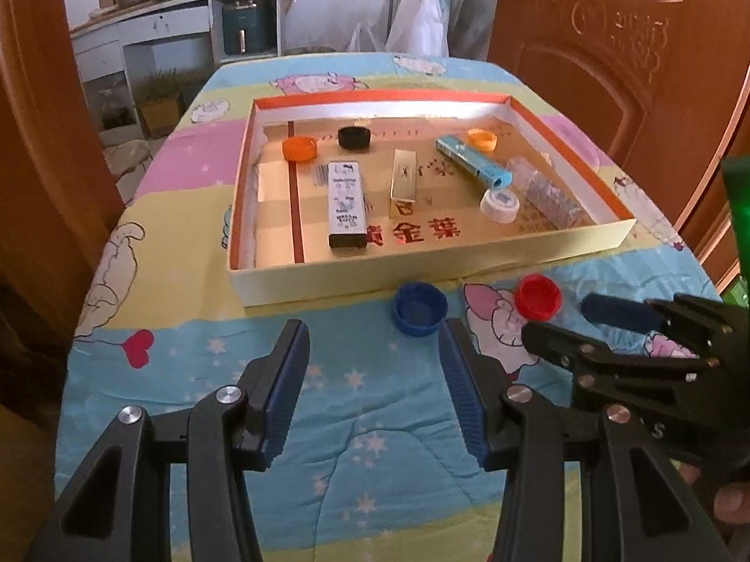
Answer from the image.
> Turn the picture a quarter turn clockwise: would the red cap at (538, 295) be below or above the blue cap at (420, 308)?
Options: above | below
below
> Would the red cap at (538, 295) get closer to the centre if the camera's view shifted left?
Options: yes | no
no
